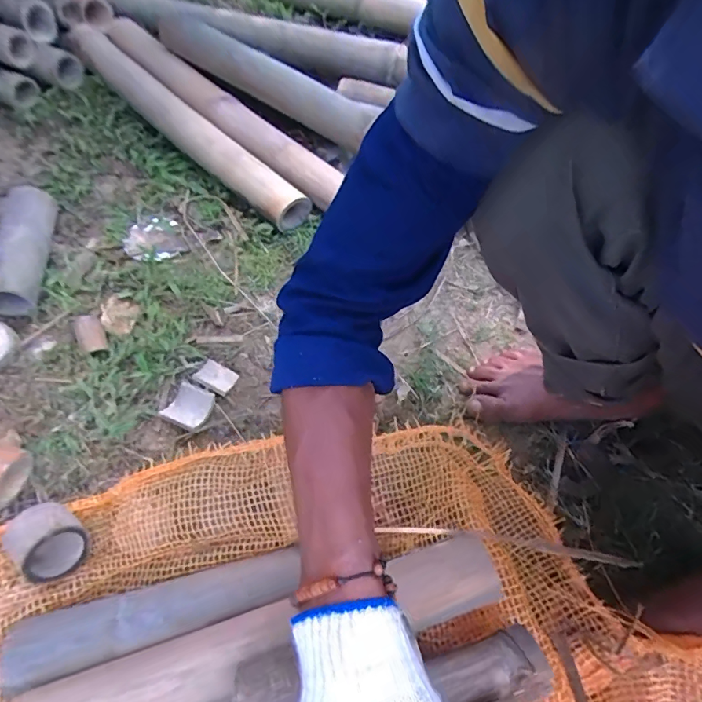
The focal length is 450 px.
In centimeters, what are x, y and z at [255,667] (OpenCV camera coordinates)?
(-6.9, 22.7, 32.2)

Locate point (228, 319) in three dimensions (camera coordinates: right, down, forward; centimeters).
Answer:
(-16.9, -4.4, 62.1)

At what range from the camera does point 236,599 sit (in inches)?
15.80

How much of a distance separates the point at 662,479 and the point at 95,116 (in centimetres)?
105.5

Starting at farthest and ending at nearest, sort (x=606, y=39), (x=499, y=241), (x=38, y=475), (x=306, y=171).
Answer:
(x=306, y=171)
(x=38, y=475)
(x=499, y=241)
(x=606, y=39)

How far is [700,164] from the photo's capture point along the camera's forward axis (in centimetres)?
16.2

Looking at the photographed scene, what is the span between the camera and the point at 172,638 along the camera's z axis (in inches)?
15.05

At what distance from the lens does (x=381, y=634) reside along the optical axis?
22.6cm

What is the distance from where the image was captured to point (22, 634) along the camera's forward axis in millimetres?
387

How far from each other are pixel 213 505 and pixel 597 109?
1.425 ft

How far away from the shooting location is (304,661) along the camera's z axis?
0.781 ft

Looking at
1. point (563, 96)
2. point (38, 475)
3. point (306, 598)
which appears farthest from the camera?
point (38, 475)

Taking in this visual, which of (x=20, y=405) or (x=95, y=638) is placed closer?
(x=95, y=638)

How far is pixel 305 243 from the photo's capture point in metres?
0.70

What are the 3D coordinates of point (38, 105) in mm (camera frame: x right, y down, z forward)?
(-582, -458, 835)

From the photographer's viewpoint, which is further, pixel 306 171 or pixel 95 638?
pixel 306 171

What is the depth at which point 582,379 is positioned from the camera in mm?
405

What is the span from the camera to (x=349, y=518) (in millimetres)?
259

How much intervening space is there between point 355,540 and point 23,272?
599 mm

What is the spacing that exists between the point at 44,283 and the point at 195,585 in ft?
1.53

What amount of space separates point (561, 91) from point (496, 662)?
38.8 centimetres

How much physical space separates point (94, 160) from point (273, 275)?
0.41m

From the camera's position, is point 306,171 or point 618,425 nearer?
point 618,425
